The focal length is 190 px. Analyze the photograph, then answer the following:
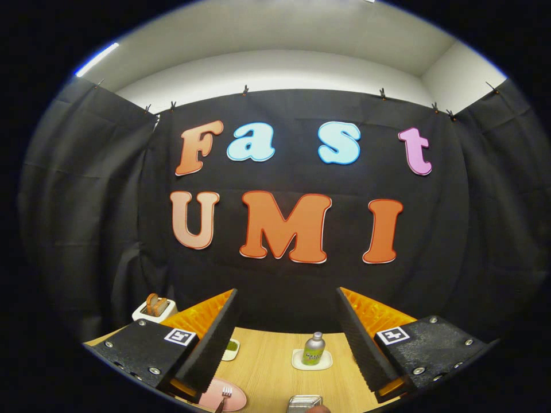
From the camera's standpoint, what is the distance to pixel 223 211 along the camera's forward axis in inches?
31.51

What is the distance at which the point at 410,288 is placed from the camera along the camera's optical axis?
60.7 cm

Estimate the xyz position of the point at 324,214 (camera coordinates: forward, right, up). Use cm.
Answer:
(70.2, 18.7, -3.3)

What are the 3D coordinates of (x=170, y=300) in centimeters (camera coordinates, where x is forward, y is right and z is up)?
(55.2, -41.5, -40.5)

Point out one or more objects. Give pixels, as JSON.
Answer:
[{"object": "pink plate", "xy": [233, 398]}, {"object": "small white coaster", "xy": [325, 362]}, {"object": "wooden table", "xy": [273, 367]}, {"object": "small white dish", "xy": [232, 357]}, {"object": "wire cutlery holder", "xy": [305, 403]}]

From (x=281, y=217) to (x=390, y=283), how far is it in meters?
0.576

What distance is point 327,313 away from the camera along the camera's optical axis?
67.0 centimetres

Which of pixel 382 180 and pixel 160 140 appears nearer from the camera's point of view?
pixel 382 180

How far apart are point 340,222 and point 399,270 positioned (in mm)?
369

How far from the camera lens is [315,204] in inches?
27.96

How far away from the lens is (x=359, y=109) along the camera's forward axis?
2.392ft

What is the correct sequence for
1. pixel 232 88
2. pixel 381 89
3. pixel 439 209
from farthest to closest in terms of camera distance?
1. pixel 232 88
2. pixel 381 89
3. pixel 439 209

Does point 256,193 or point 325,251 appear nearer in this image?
point 325,251

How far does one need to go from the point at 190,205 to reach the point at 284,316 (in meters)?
0.742

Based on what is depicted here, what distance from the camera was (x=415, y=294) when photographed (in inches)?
23.48

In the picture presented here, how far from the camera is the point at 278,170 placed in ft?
2.503

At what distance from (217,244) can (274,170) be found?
0.449 m

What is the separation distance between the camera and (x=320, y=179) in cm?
72.2
